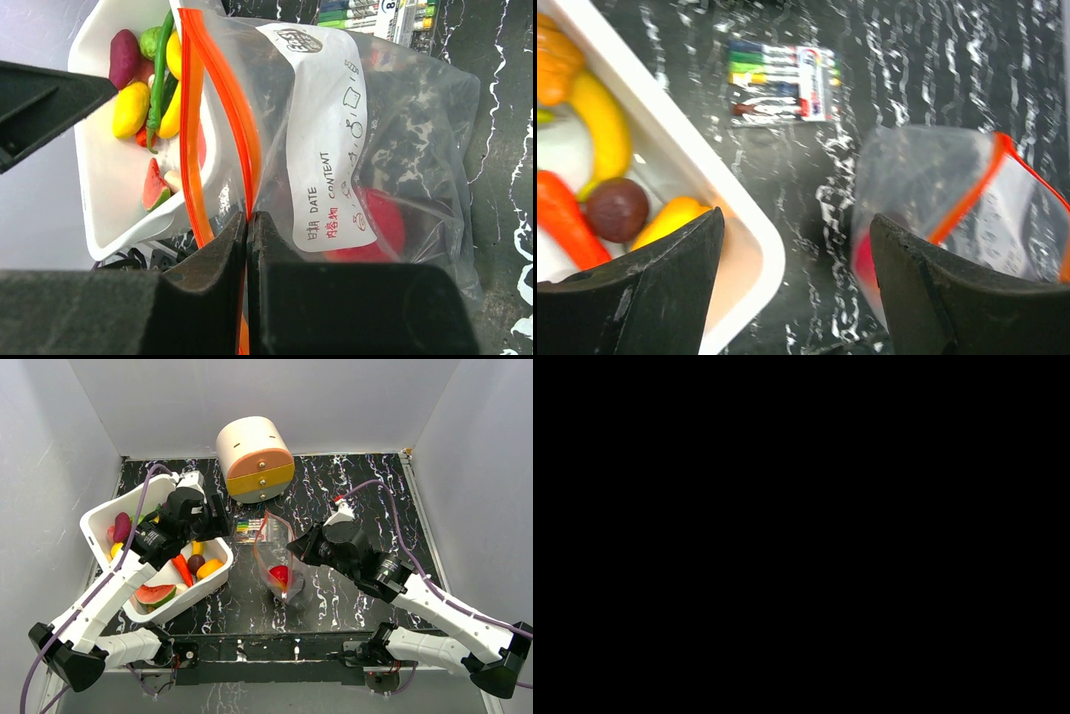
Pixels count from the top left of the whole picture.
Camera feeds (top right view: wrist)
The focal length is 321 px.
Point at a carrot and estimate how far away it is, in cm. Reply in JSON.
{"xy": [554, 214], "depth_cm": 28.0}
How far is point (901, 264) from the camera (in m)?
0.103
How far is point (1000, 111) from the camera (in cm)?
53.7
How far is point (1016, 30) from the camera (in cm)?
55.3
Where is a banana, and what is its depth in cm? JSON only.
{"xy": [602, 125], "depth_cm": 29.5}
